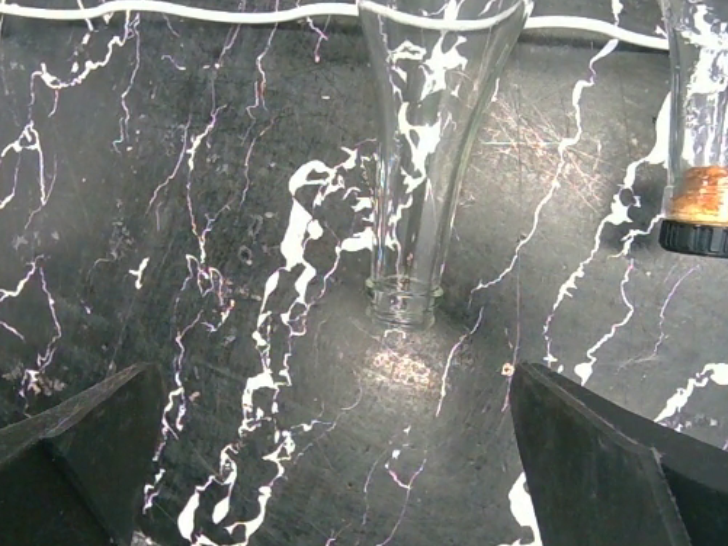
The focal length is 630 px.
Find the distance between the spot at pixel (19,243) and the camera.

That's 12.6 inches.

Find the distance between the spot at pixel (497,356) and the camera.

That's 11.2 inches.

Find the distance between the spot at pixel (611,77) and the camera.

That's 10.4 inches.

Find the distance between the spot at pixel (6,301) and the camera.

That's 12.8 inches.

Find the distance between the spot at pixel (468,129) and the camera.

That's 10.9 inches.

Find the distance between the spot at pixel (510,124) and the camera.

That's 10.8 inches.

